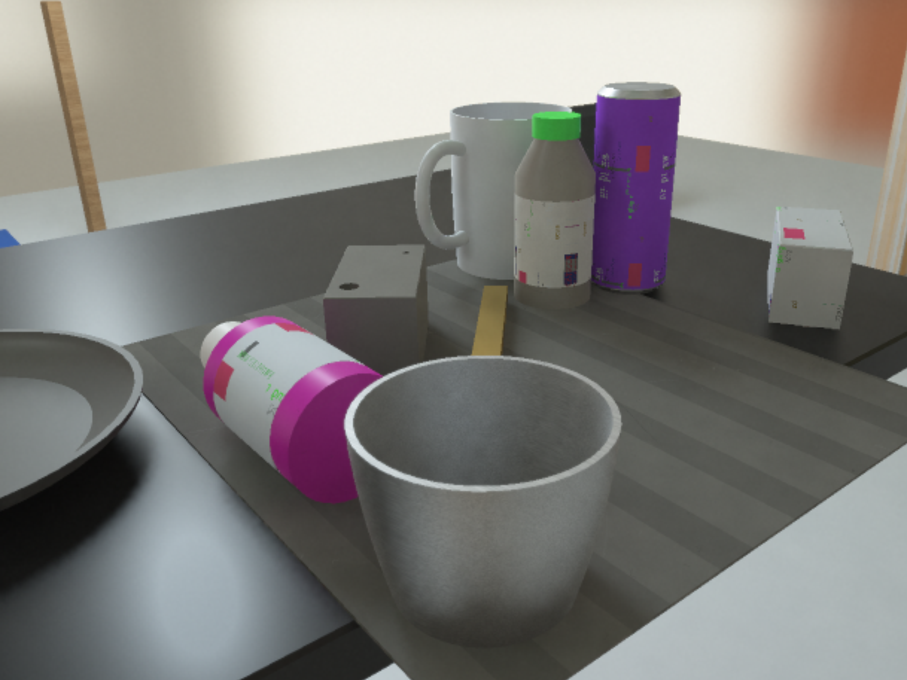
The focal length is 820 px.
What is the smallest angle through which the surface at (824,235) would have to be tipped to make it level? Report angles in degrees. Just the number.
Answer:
0
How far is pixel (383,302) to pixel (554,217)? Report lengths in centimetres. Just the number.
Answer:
14.5
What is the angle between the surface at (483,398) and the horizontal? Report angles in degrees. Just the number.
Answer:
84
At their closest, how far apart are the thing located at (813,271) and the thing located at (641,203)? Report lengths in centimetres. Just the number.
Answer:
6.8
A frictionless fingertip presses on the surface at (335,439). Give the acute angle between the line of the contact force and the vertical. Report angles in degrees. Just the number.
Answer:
90
